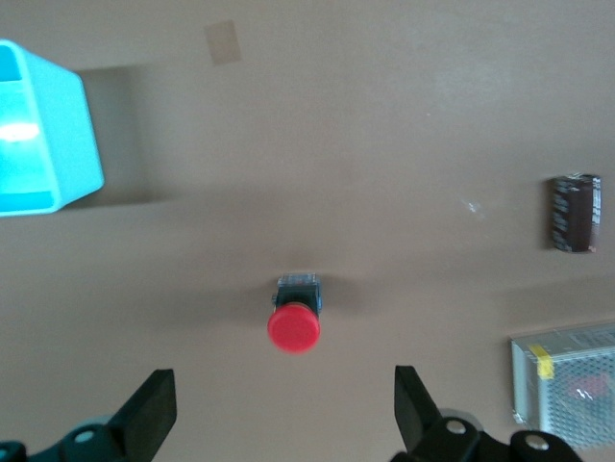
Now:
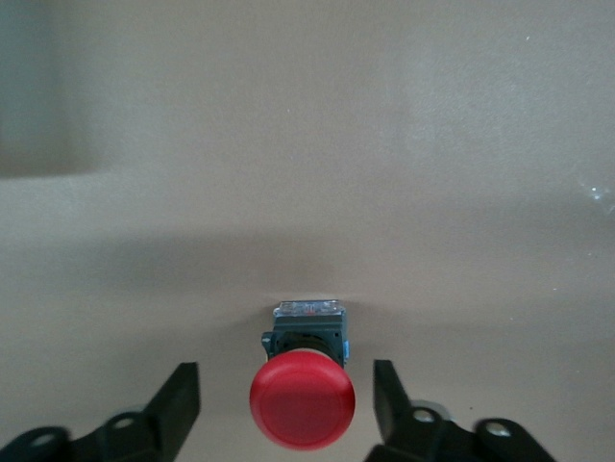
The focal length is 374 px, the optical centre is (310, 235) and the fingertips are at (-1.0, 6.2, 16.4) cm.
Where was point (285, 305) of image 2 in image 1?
[284, 279]
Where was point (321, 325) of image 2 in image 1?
[304, 291]
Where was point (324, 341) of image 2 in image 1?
[306, 301]
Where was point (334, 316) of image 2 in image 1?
[313, 285]
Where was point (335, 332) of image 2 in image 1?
[313, 296]
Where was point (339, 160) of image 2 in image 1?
[314, 187]
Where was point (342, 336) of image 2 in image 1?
[317, 297]
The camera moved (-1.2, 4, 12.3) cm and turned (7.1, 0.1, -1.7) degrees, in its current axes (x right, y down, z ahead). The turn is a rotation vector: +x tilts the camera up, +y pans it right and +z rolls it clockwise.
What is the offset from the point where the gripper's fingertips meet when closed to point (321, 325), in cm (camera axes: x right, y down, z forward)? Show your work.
In image 1: (304, 291)
Lens distortion: small
Without the rotation = (304, 291) rotated by (-7.1, -0.1, 1.7) degrees = (301, 339)
Parallax in x = 301 - 321 = -20 px
Pixels from centre = 301 - 310 = -9 px
Depth = (focal length * move right - pixels from centre * move ahead) / parallax = (374 * (-1.2) - (-9) * 12.3) / (-20) = (-448.8 - (-110.7)) / (-20) = -338.1 / (-20) = 16.9 cm
Right of the camera = (x - centre x) * depth / focal length = (321 - 310) * 16.9 / 374 = 0.5 cm
Down from the camera = (y - centre y) * depth / focal length = (325 - 235) * 16.9 / 374 = 4.1 cm
From the fingertips = (right, down, depth) - fingertips = (0.5, 4.1, 16.9) - (-1.0, 6.2, 16.4) = (1.5, -2.1, 0.5) cm
Would the fingertips close on that exact spot? no
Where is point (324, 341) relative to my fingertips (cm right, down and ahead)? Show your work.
In image 1: (306, 301)
Lens distortion: small
Without the rotation = (306, 301) rotated by (-7.1, -0.1, 1.7) degrees = (302, 350)
Parallax in x = 302 - 324 = -22 px
Pixels from centre = 302 - 310 = -8 px
Depth = (focal length * move right - pixels from centre * move ahead) / parallax = (374 * (-1.2) - (-8) * 12.3) / (-22) = (-448.8 - (-98.4)) / (-22) = -350.4 / (-22) = 15.9 cm
Right of the camera = (x - centre x) * depth / focal length = (324 - 310) * 15.9 / 374 = 0.6 cm
Down from the camera = (y - centre y) * depth / focal length = (341 - 235) * 15.9 / 374 = 4.5 cm
From the fingertips = (right, down, depth) - fingertips = (0.6, 4.5, 15.9) - (-1.0, 6.2, 16.4) = (1.6, -1.7, -0.5) cm
Would the fingertips close on that exact spot? maybe
